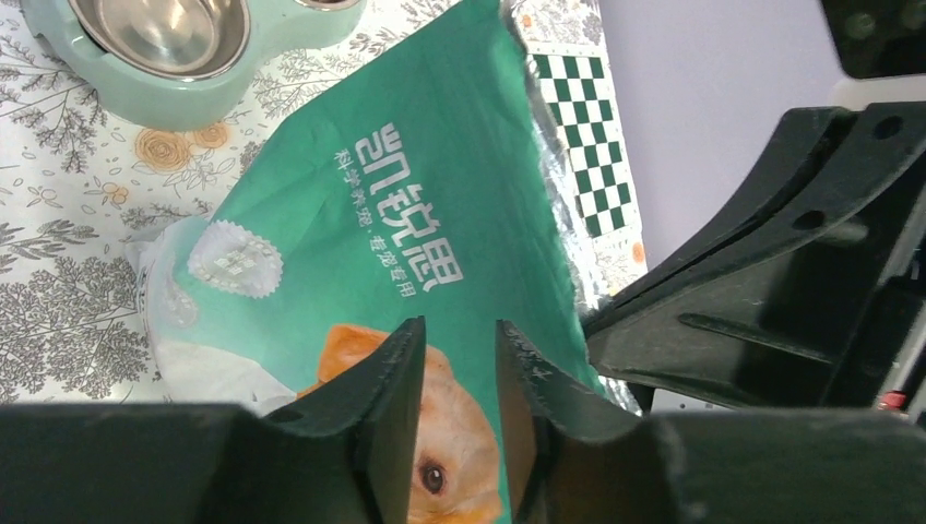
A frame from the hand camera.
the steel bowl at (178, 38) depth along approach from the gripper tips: 312 millimetres
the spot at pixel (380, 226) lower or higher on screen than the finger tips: higher
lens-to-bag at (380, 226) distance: 171 millimetres
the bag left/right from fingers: 29 millimetres left
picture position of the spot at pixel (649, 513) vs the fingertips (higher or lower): lower
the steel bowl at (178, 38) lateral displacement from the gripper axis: 237 millimetres left
